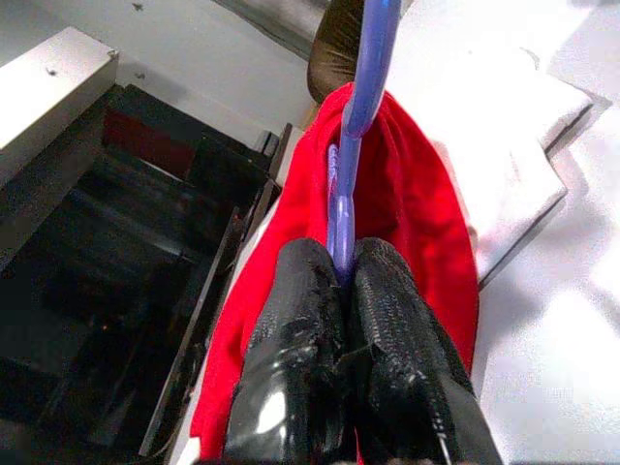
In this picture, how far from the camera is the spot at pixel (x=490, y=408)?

14.0 centimetres.

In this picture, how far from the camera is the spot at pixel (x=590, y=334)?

12.2 centimetres.

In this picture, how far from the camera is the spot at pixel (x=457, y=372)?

6.0 centimetres.

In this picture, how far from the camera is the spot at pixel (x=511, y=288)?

15.9 centimetres.

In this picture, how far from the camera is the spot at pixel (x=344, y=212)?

8.9 centimetres.

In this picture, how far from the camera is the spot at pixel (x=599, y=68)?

17.2 centimetres.

